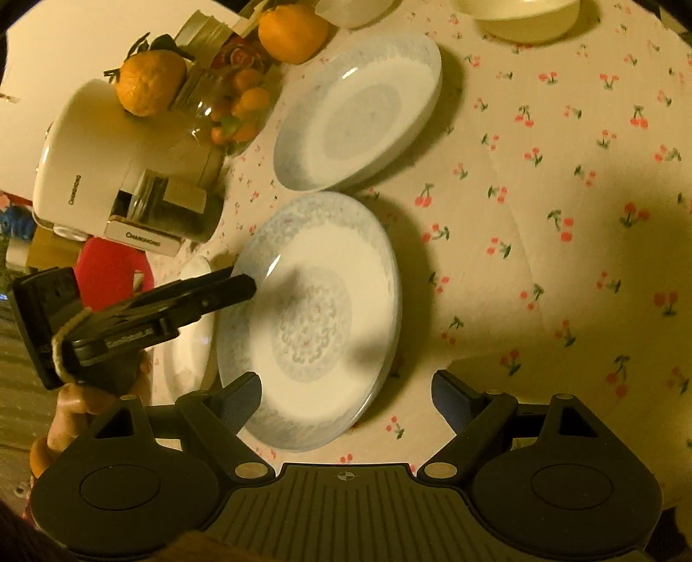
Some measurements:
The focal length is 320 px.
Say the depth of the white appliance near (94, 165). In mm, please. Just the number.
310
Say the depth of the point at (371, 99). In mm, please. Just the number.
237
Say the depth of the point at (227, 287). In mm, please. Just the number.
208
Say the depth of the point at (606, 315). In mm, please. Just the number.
111
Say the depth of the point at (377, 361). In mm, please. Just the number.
180
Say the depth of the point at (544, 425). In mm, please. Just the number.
67
